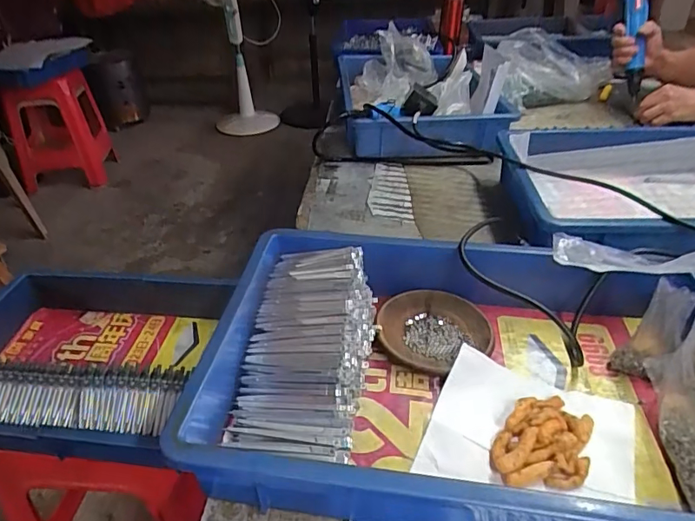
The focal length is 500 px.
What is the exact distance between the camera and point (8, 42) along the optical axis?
5.661 ft

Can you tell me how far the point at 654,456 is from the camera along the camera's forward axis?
0.40 meters

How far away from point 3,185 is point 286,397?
1.73m

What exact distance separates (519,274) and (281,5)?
81.25 inches

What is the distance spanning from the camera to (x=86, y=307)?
765mm

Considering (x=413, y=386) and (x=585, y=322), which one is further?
(x=585, y=322)

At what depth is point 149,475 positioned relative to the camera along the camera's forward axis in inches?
23.40

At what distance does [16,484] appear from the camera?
604mm

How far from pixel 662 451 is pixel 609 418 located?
1.62 inches

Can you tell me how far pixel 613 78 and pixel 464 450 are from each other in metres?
1.06

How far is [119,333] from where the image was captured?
0.74 m

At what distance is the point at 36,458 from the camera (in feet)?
1.91

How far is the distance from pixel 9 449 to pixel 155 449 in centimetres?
21.2

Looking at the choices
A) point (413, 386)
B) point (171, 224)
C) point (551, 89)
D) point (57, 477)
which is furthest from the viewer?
point (171, 224)

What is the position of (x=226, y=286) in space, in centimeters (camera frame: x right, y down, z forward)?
(-18.0, 3.8, 72.7)

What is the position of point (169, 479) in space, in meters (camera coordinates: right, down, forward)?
(-0.219, 0.270, 0.598)

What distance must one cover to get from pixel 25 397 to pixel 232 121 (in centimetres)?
190.2

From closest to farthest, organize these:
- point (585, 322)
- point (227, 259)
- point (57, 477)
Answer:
point (585, 322), point (57, 477), point (227, 259)

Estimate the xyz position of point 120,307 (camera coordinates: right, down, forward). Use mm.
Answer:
(-361, 75, 766)

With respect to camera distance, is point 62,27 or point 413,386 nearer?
point 413,386

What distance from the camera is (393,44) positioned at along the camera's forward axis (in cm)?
104.8

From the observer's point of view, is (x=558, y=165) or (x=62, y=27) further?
(x=62, y=27)

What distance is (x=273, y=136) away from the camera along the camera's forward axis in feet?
7.45
